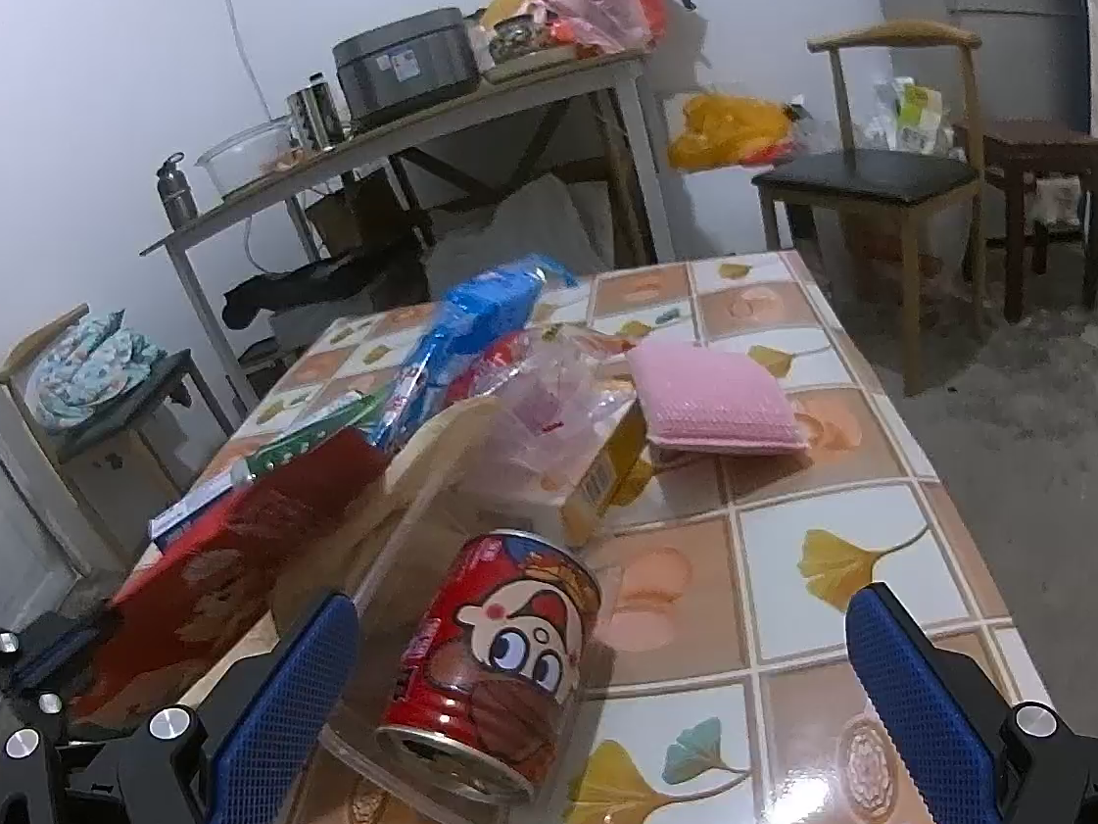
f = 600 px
Q: If a scanner read the photo column by column starting from the left, which would it reach first: the blue wrapper or the pink sponge?
A: the blue wrapper
Q: To pass between the pink sponge and the blue wrapper without going around either, which side of the pink sponge should the fingers skim past, right or left?
A: left
